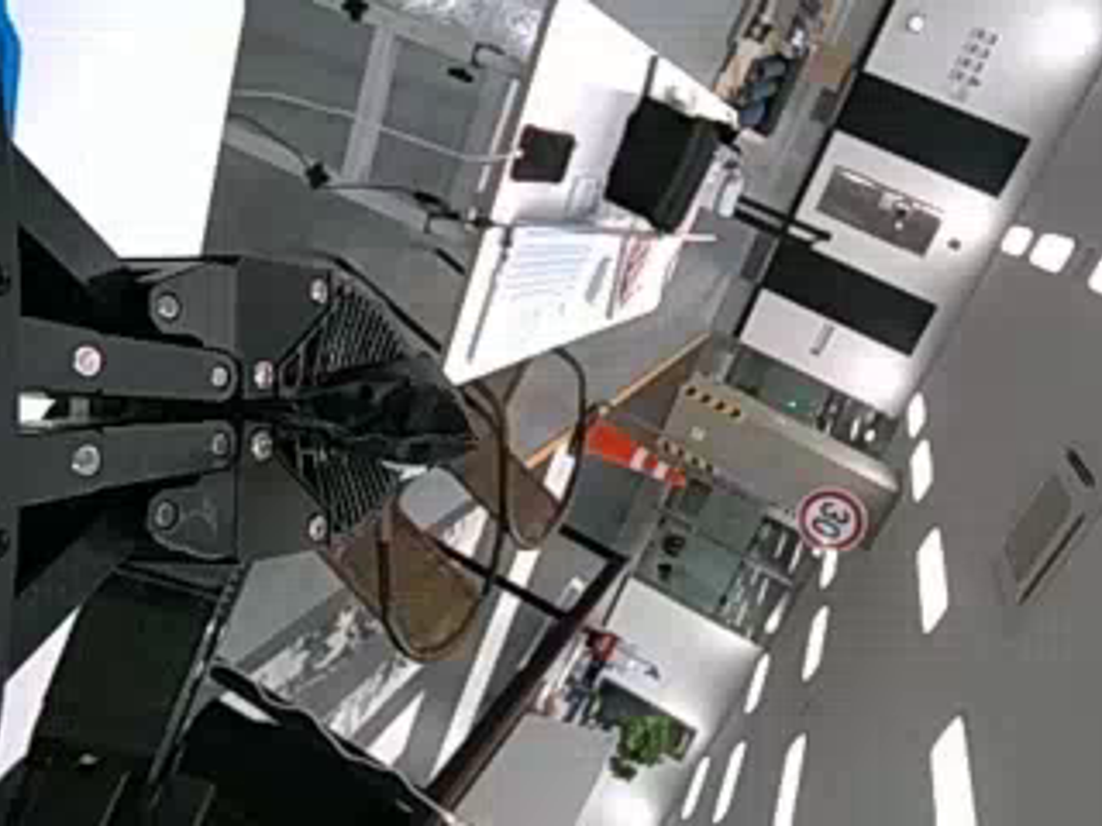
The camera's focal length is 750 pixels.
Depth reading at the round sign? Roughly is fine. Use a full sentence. The scene depth at the round sign is 5.3 meters.
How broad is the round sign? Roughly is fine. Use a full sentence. The breadth of the round sign is about 0.5 meters.
